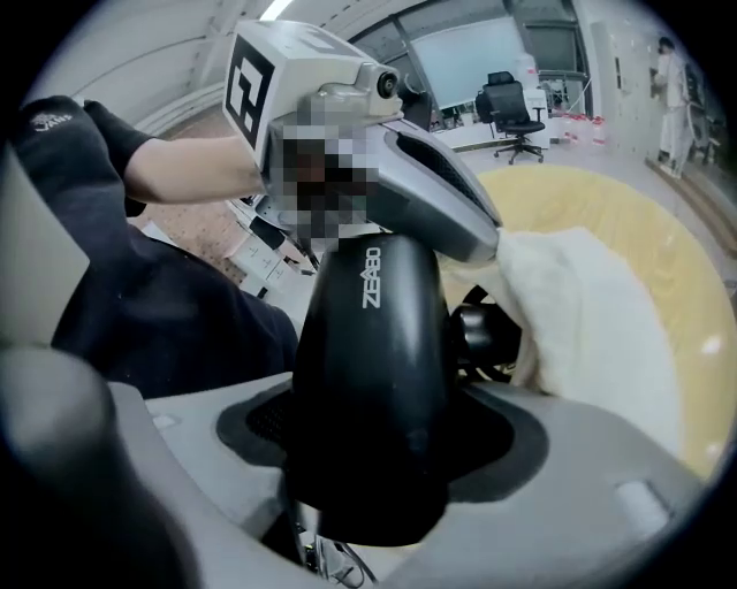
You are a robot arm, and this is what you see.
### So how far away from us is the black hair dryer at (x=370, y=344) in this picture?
~101 mm

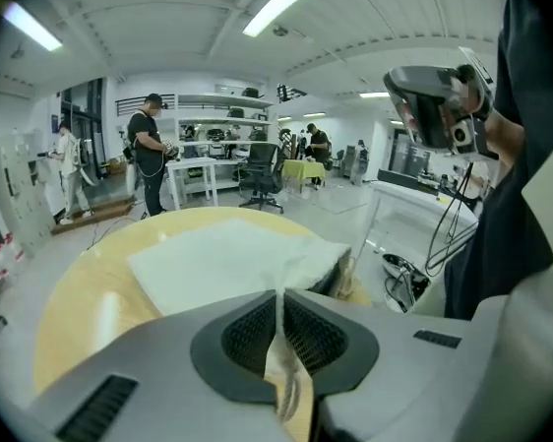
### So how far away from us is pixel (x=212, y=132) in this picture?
~2594 mm

